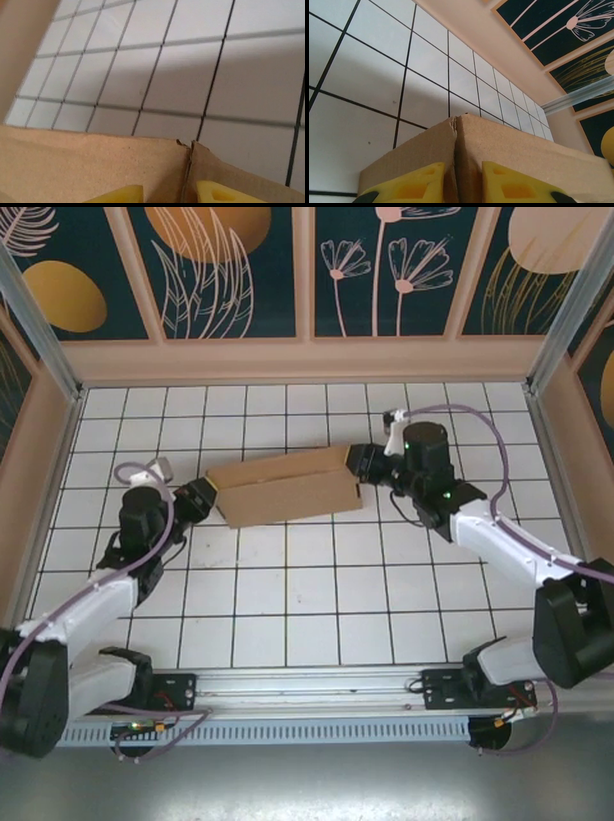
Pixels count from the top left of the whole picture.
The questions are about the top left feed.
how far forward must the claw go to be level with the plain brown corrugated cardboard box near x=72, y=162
4.7 cm
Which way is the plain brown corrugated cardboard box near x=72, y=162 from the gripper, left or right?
left
